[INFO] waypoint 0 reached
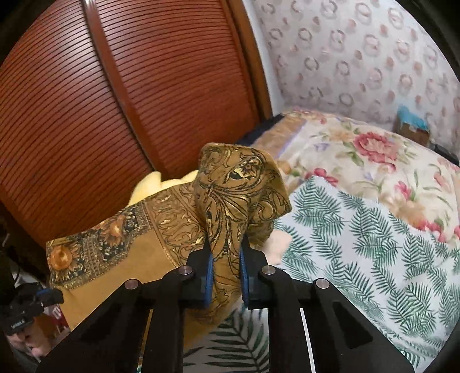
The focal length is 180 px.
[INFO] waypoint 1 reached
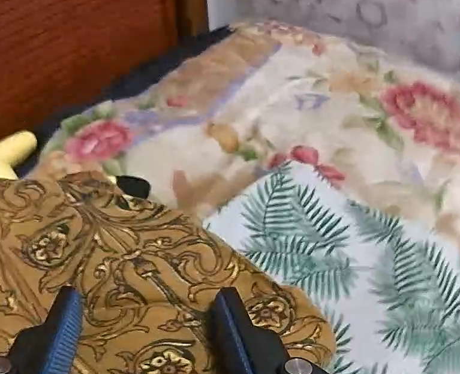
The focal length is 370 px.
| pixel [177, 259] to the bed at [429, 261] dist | 0.437 m |
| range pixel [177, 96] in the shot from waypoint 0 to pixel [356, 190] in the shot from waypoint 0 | 0.778 m |
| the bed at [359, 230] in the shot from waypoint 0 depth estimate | 0.377 m |
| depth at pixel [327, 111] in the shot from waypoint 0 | 1.435 m |
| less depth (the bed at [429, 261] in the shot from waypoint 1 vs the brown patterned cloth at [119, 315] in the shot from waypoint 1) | the brown patterned cloth |
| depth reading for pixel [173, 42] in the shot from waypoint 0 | 0.521 m |
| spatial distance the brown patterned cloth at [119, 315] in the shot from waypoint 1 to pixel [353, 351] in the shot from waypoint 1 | 0.342 m |
